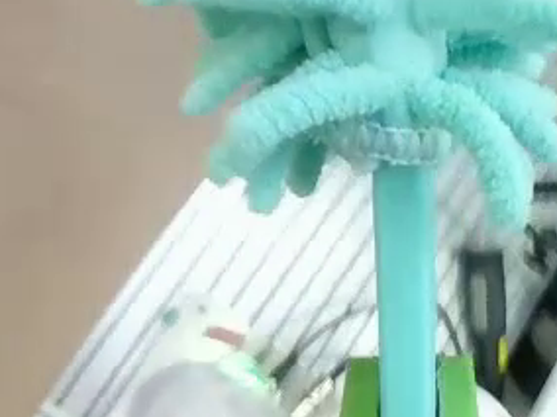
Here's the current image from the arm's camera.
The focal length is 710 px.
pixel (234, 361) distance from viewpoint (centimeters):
71
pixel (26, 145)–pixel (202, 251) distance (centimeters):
25
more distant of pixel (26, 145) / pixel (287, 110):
pixel (26, 145)
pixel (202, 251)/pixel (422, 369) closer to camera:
pixel (422, 369)
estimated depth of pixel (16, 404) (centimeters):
50
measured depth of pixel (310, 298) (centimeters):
77
